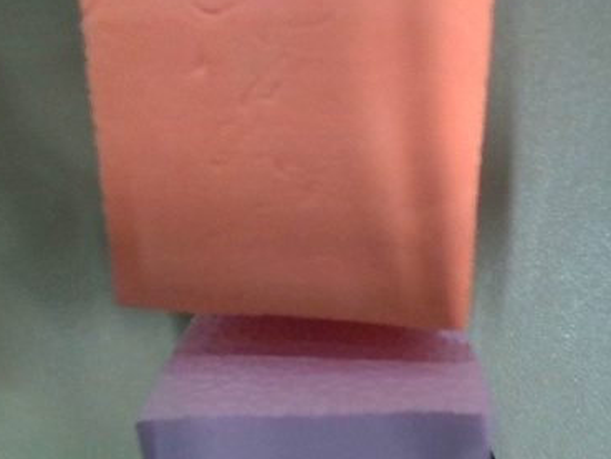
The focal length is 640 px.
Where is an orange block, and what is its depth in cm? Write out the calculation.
Location: (288, 106)
Edge pixels: (96, 129), (478, 147)
Span in pixels = sqrt((478 - 96)^2 + (147 - 129)^2) = 382 px
True span: about 6.1 cm
Distance = focal length * true span / span in pixels = 640 * 6.1 / 382 = 10.2 cm
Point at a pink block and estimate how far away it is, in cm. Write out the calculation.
Location: (318, 449)
Edge pixels: (144, 454), (489, 454)
Span in pixels = 489 - 144 = 345 px
True span: about 5.9 cm
Distance = focal length * true span / span in pixels = 640 * 5.9 / 345 = 10.9 cm
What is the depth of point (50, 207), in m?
0.170
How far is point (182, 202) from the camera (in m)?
0.105
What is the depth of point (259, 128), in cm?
10.1
